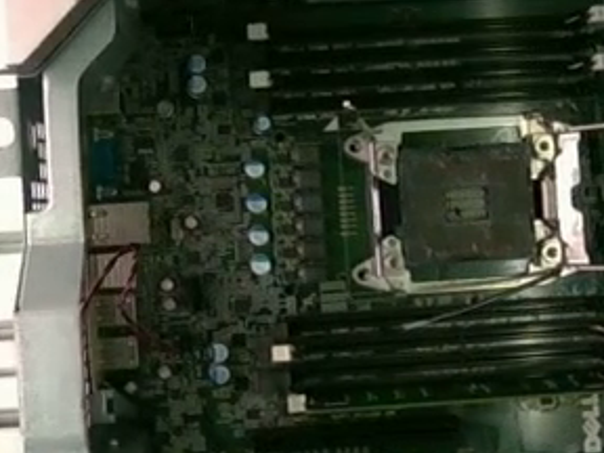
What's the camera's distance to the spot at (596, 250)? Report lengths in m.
0.381 metres
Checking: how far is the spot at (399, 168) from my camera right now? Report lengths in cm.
36.7 centimetres
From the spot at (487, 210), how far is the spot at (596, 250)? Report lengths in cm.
5.2 centimetres
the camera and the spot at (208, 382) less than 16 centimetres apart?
No
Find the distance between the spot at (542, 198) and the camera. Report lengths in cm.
37.4 centimetres
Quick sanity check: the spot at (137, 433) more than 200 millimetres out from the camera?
Yes
